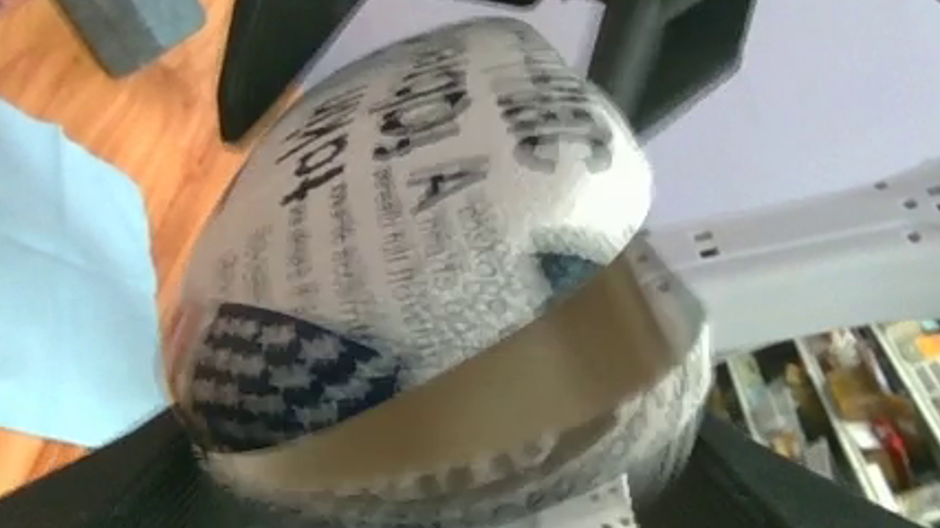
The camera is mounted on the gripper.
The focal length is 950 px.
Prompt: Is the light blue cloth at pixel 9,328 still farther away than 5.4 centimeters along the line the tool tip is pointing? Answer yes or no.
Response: Yes.

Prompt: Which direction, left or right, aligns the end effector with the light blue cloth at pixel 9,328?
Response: left

